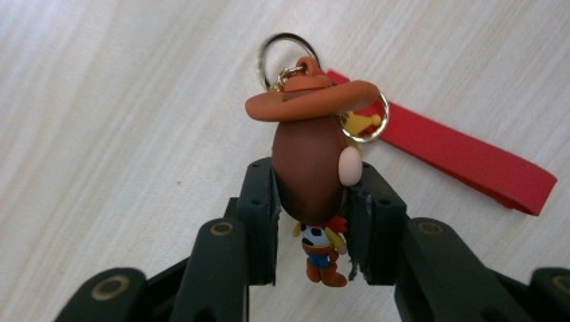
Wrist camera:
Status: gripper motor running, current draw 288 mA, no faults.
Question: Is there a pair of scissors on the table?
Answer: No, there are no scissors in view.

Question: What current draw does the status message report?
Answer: The reported current draw is 288 mA.

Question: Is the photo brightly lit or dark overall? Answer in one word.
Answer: Bright

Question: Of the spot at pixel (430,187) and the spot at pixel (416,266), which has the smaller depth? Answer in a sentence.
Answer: In the comparison between the spot at pixel (430,187) and the spot at pixel (416,266), the closer to the camera is the spot at pixel (416,266).

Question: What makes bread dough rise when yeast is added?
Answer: Carbon dioxide gas from the yeast

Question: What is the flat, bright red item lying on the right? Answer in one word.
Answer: Strap

